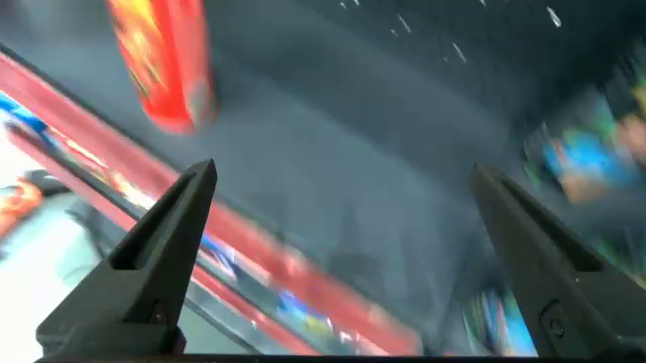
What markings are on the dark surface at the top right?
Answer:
Small white specks
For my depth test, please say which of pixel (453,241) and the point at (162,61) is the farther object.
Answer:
Pixel (453,241).
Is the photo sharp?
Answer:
No, most of the scene is blurry, though the gripper fingers are clearer.
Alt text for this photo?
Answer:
A blurry view between two dark gripper fingers over a dark surface with colorful items around its edges.
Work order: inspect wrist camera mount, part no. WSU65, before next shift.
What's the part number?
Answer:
The part number is WSU65.
